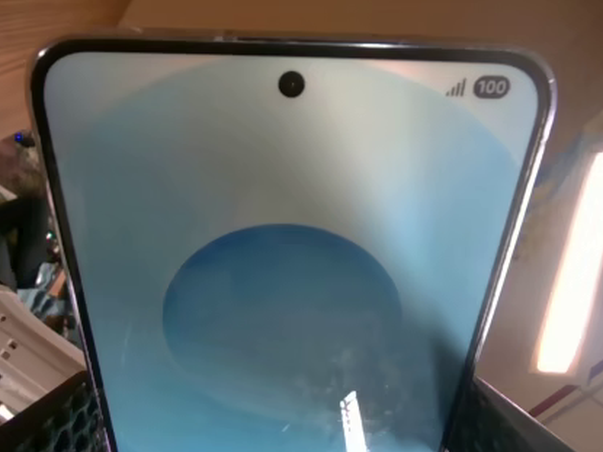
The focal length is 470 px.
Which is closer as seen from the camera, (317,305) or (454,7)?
(317,305)

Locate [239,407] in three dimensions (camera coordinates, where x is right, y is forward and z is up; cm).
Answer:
(-1.2, 8.7, -3.4)

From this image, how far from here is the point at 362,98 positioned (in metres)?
0.063

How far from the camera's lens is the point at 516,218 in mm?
72

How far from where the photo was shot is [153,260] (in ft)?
0.240

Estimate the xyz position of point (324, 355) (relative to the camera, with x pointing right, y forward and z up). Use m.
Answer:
(0.004, 0.083, -0.023)

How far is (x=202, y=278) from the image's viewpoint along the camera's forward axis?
75 mm

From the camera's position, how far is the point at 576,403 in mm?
2853

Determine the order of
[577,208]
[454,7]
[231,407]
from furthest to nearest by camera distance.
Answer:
[577,208] → [454,7] → [231,407]

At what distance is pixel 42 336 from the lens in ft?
1.362

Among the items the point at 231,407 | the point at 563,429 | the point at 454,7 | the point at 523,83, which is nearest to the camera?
the point at 523,83

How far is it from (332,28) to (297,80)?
2.677 feet

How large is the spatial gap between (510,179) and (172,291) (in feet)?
0.179

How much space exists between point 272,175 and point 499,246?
1.45 inches

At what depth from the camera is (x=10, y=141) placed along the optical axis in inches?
82.25

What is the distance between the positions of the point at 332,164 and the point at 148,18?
2.893ft

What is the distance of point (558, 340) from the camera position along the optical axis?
2634 mm

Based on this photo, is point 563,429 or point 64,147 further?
point 563,429

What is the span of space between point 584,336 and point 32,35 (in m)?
3.003

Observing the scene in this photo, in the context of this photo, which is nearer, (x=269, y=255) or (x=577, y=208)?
(x=269, y=255)

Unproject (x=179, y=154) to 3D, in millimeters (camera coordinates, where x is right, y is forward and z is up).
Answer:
(-17, 65, 10)

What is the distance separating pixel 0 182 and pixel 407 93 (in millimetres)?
2430

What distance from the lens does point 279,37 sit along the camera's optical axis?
6.1cm
